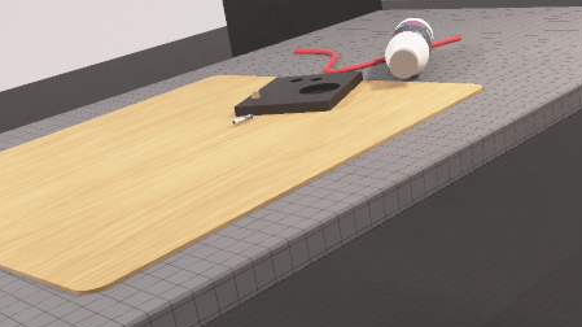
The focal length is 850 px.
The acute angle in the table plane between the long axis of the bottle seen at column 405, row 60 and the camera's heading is 15°.
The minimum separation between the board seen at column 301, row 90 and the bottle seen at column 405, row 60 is 0.03 meters.
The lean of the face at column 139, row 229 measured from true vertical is 90°.
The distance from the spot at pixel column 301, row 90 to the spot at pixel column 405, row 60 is 0.12 meters.
